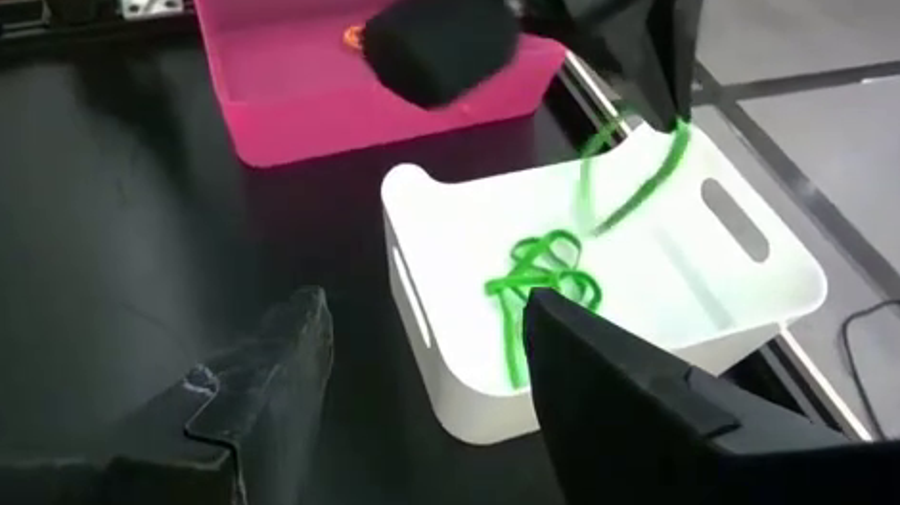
(1) Would shoving the white basket at (x=701, y=293) leftward bring it closer to the middle of the picture?
Solution: yes
(2) Does the pink basket at (x=307, y=104) appear somewhere other than right of the photo's centre?
Solution: yes
